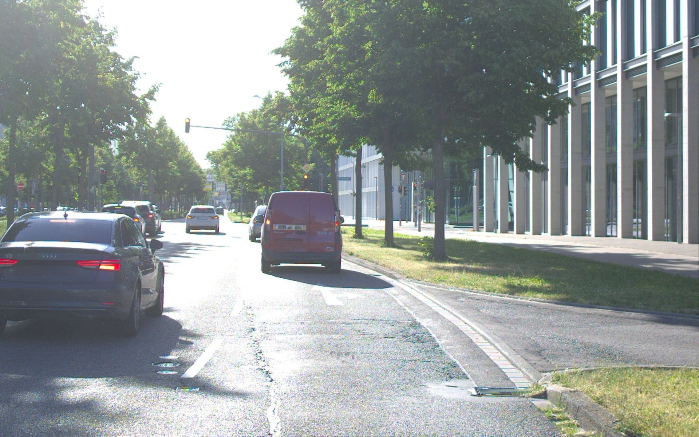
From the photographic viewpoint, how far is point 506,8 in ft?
92.9

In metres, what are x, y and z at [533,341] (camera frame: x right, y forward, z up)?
(2.15, 14.34, -1.45)

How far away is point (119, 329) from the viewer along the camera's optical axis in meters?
13.3

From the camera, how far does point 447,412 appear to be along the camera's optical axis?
945cm

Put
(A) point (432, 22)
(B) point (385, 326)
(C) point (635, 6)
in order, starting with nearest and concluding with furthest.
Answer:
(B) point (385, 326)
(A) point (432, 22)
(C) point (635, 6)

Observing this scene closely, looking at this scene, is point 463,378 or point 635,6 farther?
point 635,6

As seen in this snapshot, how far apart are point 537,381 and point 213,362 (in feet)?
10.4

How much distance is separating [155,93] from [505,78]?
34.7 metres

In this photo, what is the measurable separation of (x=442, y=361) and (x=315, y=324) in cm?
358

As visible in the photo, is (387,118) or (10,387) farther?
(387,118)

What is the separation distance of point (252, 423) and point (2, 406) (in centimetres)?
195

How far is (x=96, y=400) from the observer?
383 inches

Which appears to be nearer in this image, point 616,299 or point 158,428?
point 158,428

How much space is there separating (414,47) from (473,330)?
16424 millimetres

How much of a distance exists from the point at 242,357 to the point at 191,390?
2068 millimetres

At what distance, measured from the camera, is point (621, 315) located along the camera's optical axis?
1741cm

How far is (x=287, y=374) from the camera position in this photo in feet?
37.4

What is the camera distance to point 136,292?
13200mm

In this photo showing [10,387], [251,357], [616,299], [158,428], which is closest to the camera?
[158,428]

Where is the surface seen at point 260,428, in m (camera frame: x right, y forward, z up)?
(-0.60, 8.72, -1.49)

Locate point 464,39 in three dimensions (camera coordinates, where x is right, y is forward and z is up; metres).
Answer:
(2.86, 30.41, 4.24)

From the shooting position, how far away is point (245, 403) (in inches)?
384

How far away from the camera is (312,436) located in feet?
27.6
